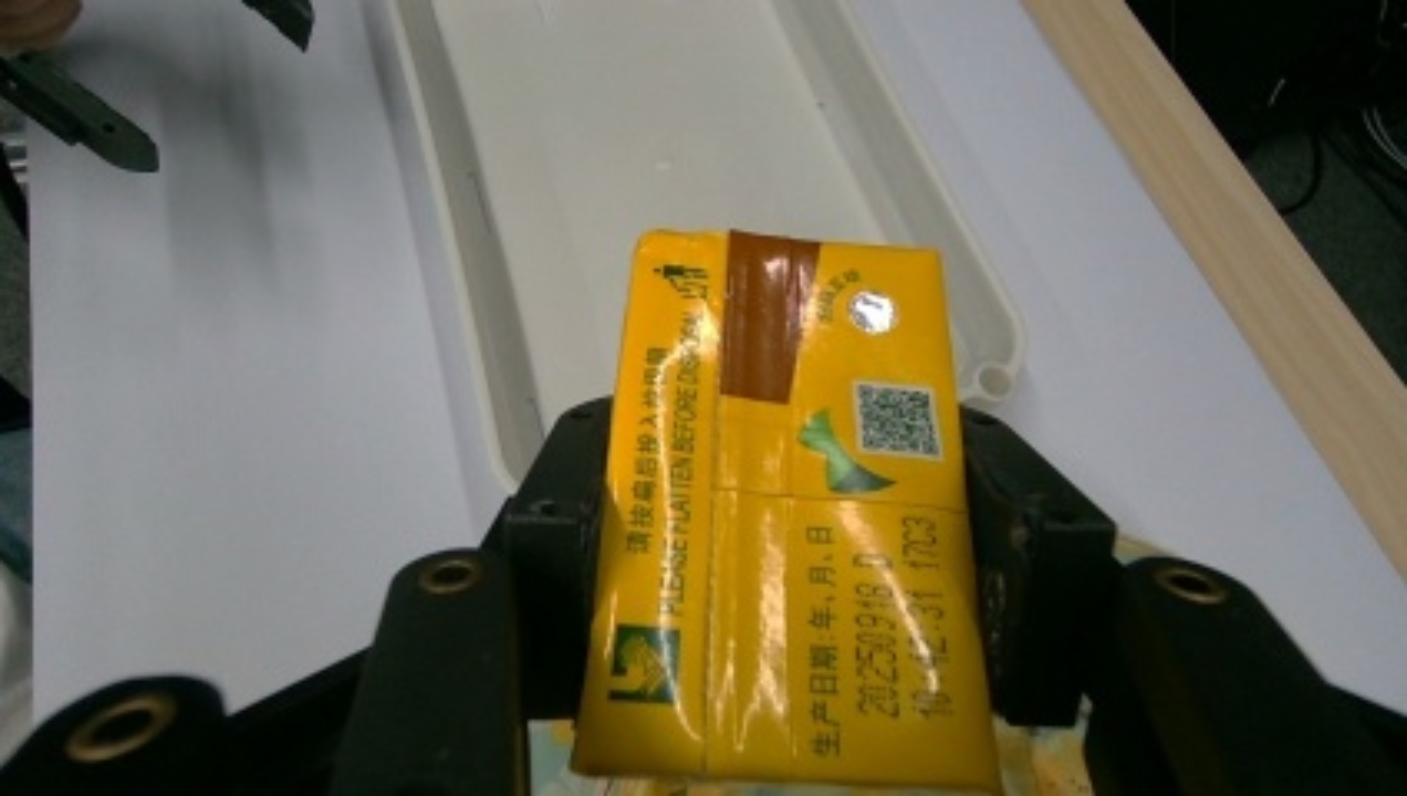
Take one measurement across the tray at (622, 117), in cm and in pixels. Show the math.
True size ≈ 20.1 cm
Edge pixels: (445, 246), (932, 159)
Size in the image = √((932 − 445)² + (246 − 159)²) = 495 px
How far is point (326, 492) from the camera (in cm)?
26.8
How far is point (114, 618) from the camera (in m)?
0.247
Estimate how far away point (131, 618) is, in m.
0.247
